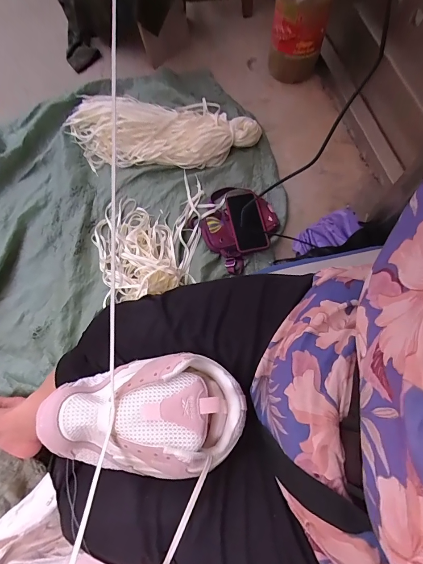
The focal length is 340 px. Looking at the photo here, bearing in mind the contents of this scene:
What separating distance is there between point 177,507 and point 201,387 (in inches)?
4.82

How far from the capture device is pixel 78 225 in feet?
2.890

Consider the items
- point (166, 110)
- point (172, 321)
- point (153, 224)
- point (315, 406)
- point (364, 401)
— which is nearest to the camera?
point (364, 401)

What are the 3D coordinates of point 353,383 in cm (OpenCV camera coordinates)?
(12.1, 8.7, 28.7)

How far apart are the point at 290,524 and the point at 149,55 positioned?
1.276 metres

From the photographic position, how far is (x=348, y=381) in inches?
11.30

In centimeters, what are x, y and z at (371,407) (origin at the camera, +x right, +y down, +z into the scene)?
(10.4, 8.1, 21.8)

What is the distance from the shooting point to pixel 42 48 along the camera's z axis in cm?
102.4

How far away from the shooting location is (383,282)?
22.2 centimetres

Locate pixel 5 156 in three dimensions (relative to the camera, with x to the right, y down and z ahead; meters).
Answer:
(-0.556, -0.338, 0.905)

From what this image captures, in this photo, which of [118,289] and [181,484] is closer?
[181,484]

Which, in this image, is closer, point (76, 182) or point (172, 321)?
point (172, 321)

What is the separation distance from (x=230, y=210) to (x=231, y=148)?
0.761 feet

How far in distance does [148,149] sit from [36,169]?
324 mm

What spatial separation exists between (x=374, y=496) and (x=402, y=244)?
0.159 meters

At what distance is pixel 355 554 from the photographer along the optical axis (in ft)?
0.870

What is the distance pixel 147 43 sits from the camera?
3.493ft

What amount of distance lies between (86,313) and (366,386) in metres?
0.712

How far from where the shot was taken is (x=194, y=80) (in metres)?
1.107

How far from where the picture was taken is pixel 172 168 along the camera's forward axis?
3.127 ft

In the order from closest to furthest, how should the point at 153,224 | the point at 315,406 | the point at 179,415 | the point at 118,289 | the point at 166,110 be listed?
the point at 315,406
the point at 179,415
the point at 118,289
the point at 153,224
the point at 166,110

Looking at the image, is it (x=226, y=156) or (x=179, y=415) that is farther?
(x=226, y=156)

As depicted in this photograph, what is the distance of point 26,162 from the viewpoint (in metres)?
0.958
